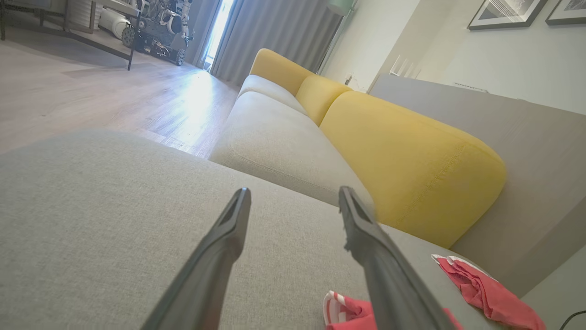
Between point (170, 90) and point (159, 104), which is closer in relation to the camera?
point (159, 104)

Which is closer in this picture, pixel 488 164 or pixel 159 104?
pixel 488 164

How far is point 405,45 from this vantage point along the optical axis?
5.642 feet

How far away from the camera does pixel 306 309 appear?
9.37 inches

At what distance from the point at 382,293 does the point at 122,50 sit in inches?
121.73

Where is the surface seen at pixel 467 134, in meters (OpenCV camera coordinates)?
(0.562, -0.129, 0.704)

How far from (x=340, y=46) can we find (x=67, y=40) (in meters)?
2.814

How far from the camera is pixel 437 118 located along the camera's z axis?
1.126 meters

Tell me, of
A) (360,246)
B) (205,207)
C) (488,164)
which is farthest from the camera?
(488,164)

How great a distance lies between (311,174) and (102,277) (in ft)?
1.837

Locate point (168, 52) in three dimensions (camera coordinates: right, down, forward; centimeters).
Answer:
(-152.2, -151.0, 269.1)

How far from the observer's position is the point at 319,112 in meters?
1.778

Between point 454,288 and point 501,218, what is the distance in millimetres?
505

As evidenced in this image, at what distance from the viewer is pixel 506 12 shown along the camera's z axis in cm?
119.2

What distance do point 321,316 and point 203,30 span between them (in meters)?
3.775

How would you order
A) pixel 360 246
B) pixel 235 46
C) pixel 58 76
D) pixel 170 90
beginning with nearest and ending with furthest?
pixel 360 246
pixel 58 76
pixel 170 90
pixel 235 46

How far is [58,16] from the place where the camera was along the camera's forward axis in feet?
6.365

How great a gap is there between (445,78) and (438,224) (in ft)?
4.088

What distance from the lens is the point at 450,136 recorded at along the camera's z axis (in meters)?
0.696

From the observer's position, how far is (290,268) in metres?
0.275

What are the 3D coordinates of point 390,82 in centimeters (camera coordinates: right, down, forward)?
(71.4, -67.7, 162.7)

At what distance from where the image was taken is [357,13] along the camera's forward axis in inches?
108.15

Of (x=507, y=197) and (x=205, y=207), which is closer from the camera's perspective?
(x=205, y=207)
